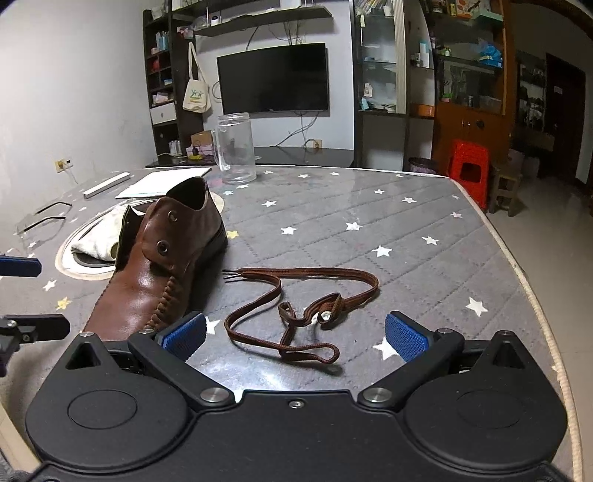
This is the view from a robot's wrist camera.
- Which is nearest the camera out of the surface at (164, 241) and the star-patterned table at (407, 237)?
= surface at (164, 241)
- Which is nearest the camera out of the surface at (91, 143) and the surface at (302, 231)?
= surface at (302, 231)
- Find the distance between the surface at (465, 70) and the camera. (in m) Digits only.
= 1.71
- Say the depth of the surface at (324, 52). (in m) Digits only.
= 1.88
